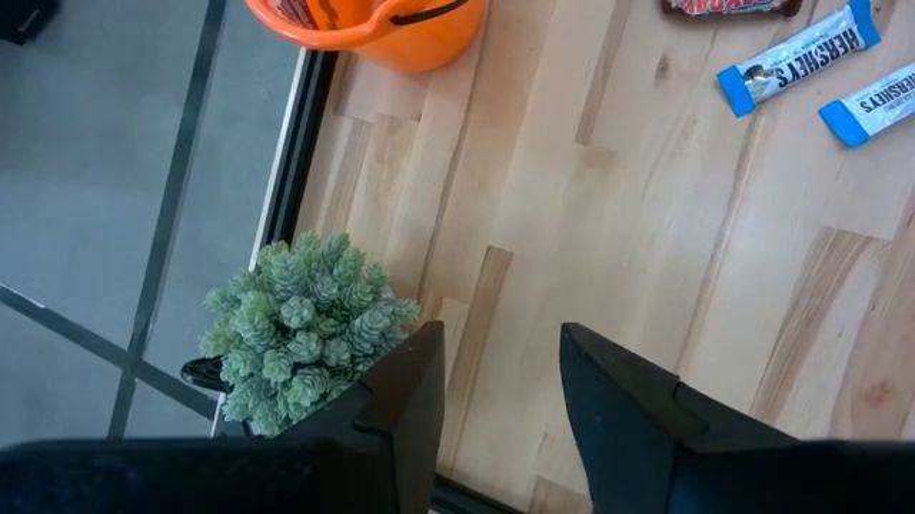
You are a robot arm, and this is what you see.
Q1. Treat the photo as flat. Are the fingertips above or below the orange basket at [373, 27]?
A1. below

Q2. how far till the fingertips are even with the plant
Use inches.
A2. 6.7 inches

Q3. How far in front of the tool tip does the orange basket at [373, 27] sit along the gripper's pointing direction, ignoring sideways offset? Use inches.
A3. 7.6 inches

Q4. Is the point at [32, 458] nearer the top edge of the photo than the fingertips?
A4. no

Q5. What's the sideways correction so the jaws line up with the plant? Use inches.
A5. 4.2 inches left

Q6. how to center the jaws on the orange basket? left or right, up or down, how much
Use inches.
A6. 2.4 inches left, 3.6 inches up

